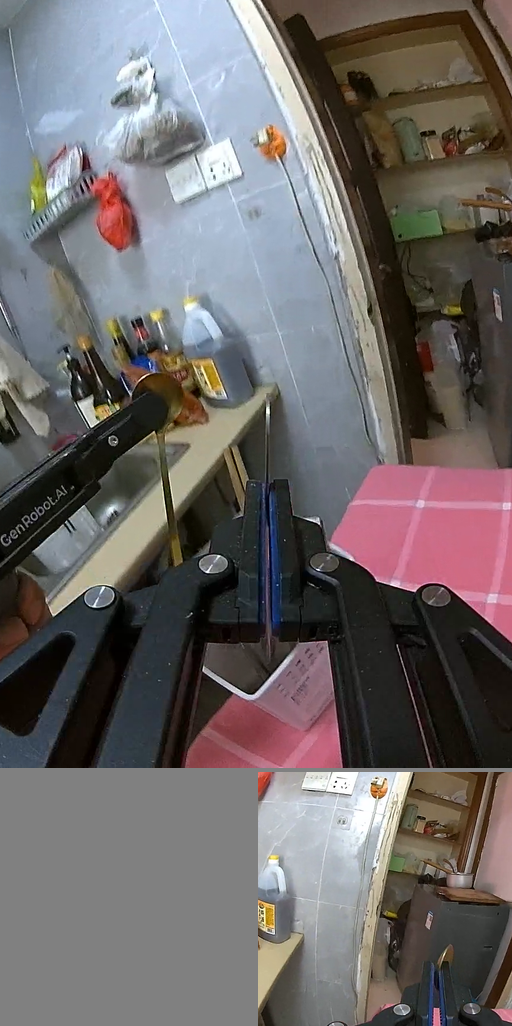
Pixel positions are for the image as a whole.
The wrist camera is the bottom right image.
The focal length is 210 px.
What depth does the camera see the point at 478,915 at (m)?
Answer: Its depth is about 1.129 m.
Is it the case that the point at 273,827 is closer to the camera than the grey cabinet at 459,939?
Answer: yes
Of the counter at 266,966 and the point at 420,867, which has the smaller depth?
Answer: The counter at 266,966.
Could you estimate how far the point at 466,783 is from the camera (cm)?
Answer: Somewhere near 184.0 cm.
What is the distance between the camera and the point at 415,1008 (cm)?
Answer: Roughly 8.1 cm.
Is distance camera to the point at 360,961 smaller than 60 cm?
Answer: no
